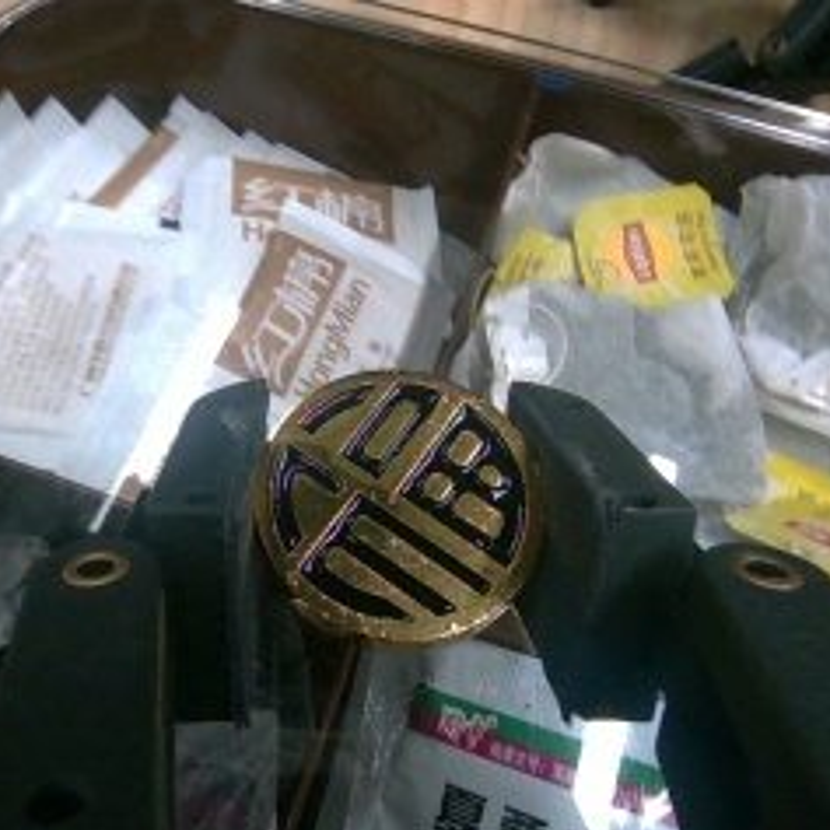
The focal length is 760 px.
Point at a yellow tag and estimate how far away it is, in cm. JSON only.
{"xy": [653, 260], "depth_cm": 16.8}
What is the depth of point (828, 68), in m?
0.196
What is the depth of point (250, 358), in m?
0.162
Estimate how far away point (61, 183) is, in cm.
19.1
